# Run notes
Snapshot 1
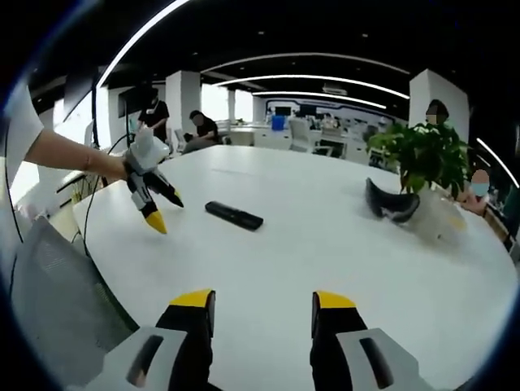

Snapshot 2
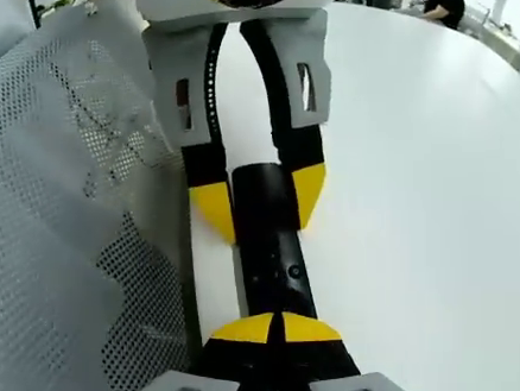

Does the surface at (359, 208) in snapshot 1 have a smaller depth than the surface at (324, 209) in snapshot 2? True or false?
false
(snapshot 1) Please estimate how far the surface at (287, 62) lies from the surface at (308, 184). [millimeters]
around 3324 mm
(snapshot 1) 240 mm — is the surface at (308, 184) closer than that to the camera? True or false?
false
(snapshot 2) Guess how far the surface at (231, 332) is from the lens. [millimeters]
around 88 mm
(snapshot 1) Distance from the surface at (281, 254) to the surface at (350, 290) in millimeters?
around 129 mm
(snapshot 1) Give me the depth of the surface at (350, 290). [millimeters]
around 208 mm
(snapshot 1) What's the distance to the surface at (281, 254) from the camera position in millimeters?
around 279 mm
